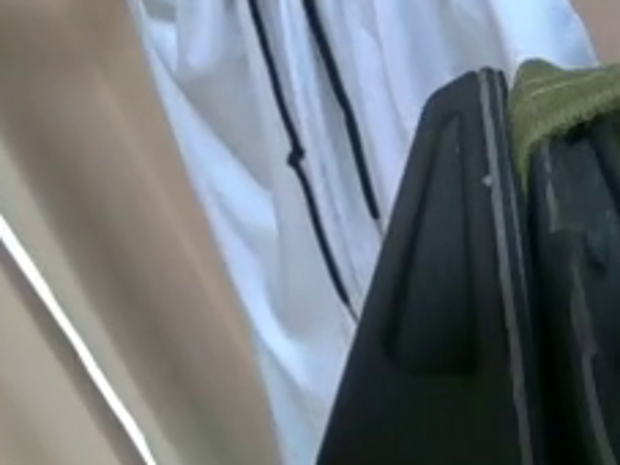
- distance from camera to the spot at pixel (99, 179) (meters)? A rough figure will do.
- Approx. 0.70 metres.
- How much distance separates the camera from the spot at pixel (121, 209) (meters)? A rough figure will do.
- Approx. 0.71 metres.
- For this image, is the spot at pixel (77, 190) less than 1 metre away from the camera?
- Yes.
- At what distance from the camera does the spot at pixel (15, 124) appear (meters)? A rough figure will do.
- Approx. 0.67 metres.
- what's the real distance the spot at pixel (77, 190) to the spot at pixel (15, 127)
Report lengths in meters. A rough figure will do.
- Approx. 0.06 metres.
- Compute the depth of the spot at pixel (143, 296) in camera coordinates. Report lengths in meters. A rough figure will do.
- Approx. 0.75 metres.
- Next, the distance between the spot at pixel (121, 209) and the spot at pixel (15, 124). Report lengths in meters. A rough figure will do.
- Approx. 0.10 metres.
